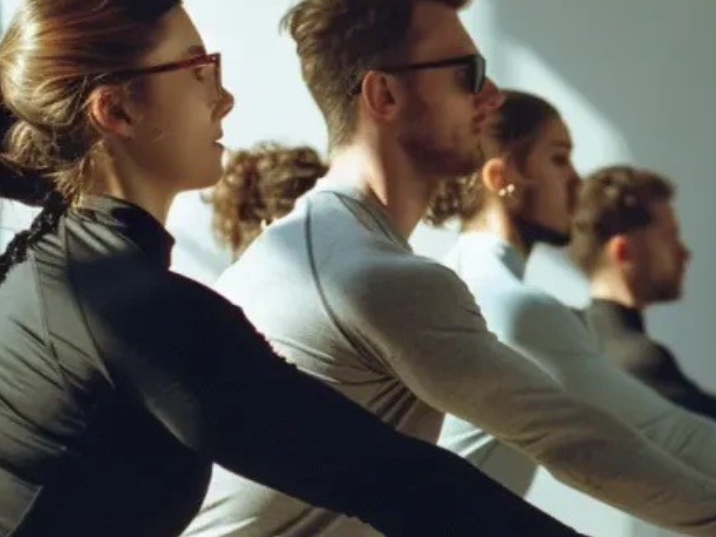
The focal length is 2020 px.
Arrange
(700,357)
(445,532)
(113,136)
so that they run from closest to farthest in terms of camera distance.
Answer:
(445,532) < (113,136) < (700,357)

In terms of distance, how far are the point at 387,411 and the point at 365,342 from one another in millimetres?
113

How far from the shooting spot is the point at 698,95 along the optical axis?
18.1 ft

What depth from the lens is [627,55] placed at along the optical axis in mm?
5535

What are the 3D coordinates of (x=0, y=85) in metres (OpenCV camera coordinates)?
(-0.34, -0.18, 1.95)

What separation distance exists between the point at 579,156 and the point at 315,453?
413 cm

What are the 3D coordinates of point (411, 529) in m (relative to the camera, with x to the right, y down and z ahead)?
(0.04, 0.19, 1.51)

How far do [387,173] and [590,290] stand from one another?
2.64m

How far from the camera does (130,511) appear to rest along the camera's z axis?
5.30ft

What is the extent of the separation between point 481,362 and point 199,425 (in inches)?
26.8

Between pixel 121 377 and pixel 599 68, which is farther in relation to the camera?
pixel 599 68

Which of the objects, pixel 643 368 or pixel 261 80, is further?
pixel 261 80

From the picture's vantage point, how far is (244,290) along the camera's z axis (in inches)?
88.6

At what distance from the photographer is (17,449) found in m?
1.59

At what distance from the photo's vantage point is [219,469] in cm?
215

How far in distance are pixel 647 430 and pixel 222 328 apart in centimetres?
260

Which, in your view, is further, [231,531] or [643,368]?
[643,368]

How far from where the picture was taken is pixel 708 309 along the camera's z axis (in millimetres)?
5531

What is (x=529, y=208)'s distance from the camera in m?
3.89

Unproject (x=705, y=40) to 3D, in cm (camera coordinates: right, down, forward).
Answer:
(96, -63, 551)

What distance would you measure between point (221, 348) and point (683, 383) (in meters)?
3.31

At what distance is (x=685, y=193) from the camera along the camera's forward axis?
217 inches

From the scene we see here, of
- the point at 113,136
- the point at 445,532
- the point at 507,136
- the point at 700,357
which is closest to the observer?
the point at 445,532
